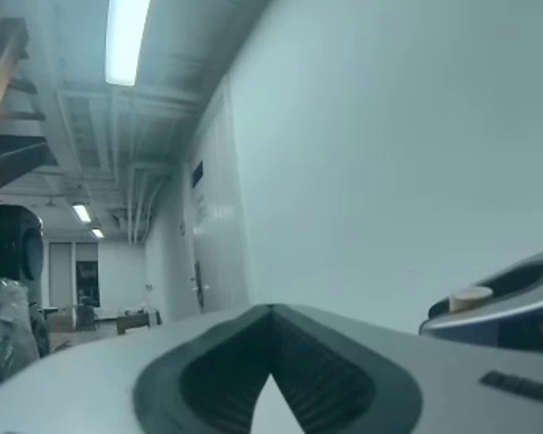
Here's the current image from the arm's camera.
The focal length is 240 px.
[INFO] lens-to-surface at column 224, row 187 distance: 40.7 inches.
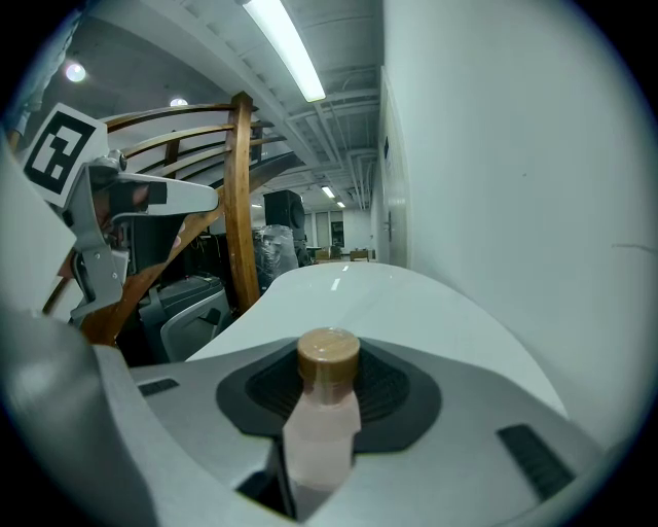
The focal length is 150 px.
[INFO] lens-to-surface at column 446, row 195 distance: 15.2 inches.
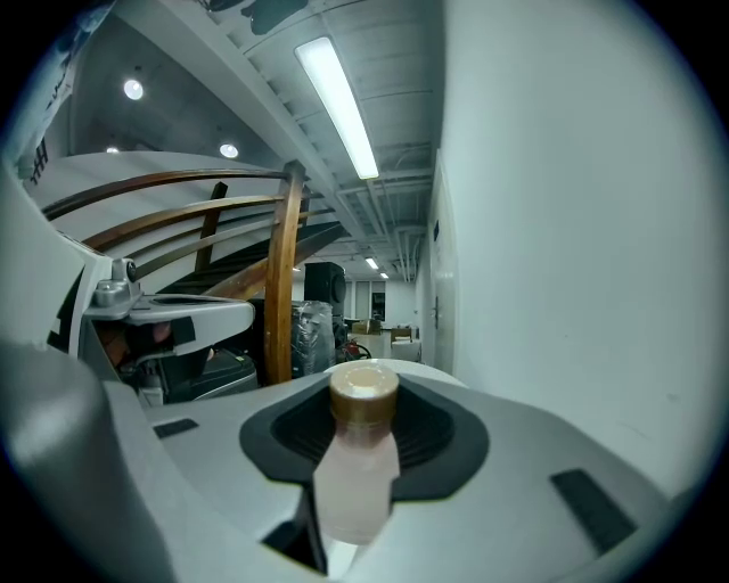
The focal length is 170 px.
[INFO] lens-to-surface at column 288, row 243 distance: 45.3 inches.
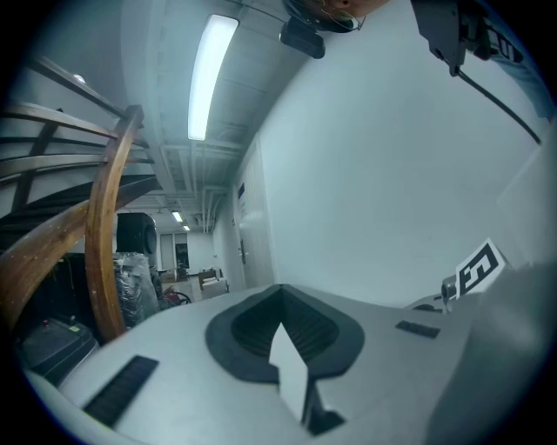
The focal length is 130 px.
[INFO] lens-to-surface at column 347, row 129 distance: 14.6 inches.
